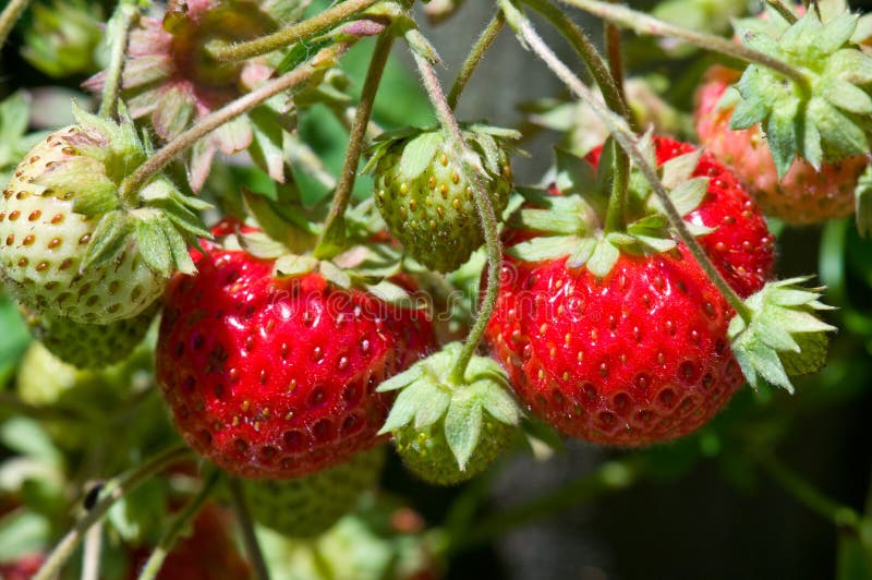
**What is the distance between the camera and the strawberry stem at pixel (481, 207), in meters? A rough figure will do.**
Approximately 0.18 m.

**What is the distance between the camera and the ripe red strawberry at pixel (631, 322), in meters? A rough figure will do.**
Approximately 0.20 m.

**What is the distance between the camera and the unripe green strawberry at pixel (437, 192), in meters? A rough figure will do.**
Approximately 0.19 m.

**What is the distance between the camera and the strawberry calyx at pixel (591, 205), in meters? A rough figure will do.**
Approximately 0.20 m.

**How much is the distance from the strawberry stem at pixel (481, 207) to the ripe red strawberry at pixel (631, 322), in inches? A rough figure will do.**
About 1 in.

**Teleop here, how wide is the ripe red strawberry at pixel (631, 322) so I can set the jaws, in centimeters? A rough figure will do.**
It's about 3 cm across.

